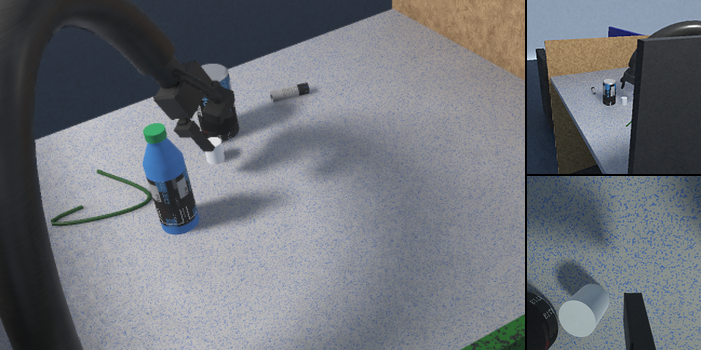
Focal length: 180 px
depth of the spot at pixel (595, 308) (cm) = 13.3
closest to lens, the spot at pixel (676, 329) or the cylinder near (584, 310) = cylinder near (584, 310)
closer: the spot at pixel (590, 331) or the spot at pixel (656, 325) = spot at pixel (590, 331)
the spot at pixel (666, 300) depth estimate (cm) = 14.9
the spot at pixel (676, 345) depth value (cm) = 15.6
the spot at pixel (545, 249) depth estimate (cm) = 16.6
